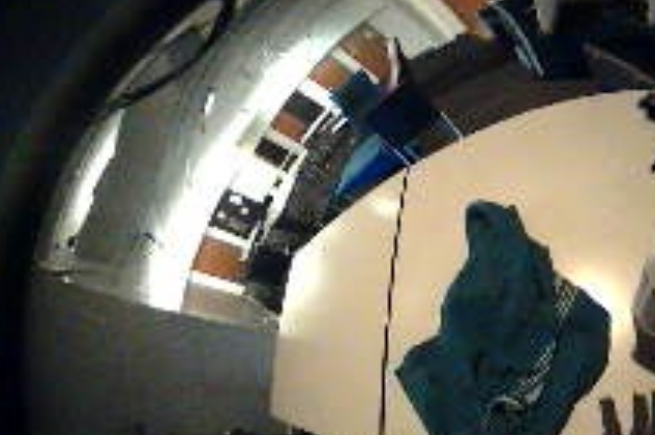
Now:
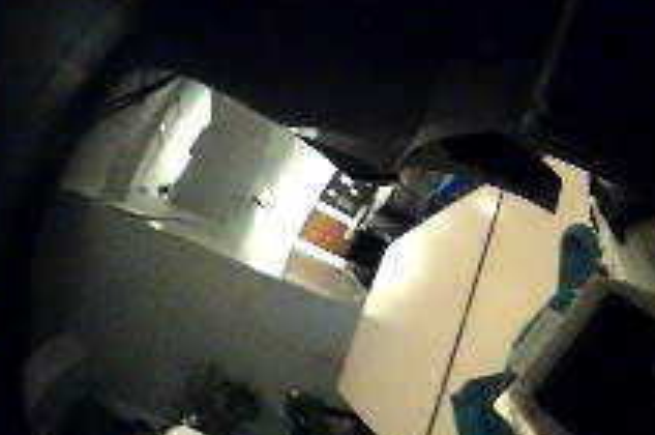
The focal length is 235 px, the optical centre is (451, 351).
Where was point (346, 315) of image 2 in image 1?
[257, 341]
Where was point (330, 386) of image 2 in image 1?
[262, 415]
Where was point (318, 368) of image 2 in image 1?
[242, 403]
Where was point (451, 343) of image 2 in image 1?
[382, 326]
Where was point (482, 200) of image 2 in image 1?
[386, 194]
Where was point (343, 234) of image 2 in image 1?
[238, 257]
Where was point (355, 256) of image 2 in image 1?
[254, 277]
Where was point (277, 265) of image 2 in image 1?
[177, 303]
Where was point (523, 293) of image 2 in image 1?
[439, 266]
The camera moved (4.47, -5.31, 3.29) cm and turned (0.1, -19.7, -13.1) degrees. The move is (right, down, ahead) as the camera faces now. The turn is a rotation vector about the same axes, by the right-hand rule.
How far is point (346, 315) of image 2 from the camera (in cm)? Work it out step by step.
Same point in image 1: (257, 341)
Lens distortion: too large to triangulate
Depth by eye ~ 200.6 cm
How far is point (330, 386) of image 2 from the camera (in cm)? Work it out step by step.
Same point in image 1: (262, 415)
Lens distortion: too large to triangulate
Depth by eye ~ 215.2 cm
